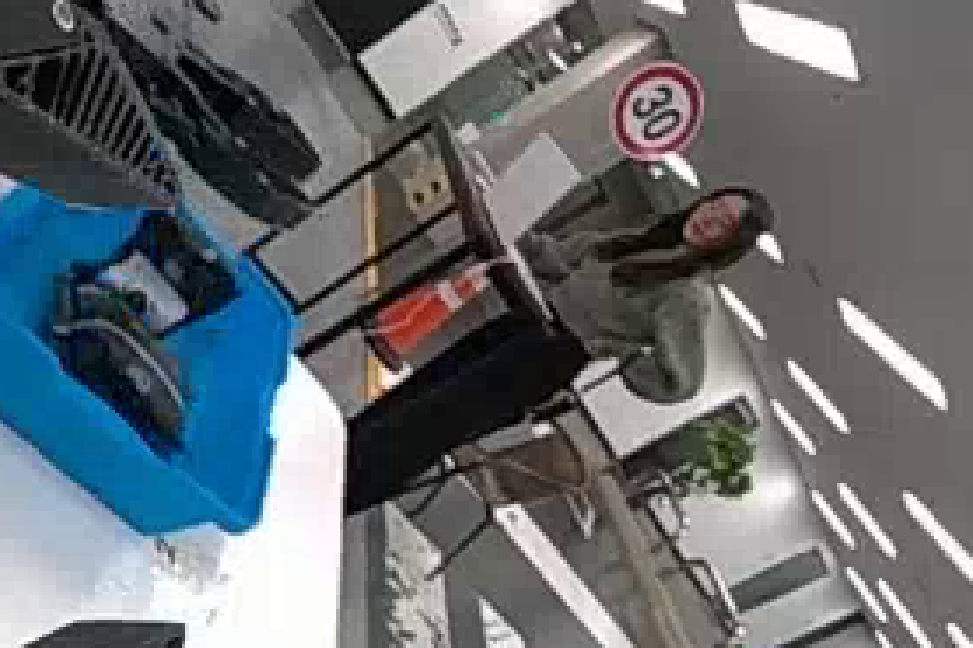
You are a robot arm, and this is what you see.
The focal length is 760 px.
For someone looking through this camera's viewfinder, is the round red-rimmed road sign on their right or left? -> right
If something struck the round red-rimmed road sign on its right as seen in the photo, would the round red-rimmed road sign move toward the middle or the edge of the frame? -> the middle
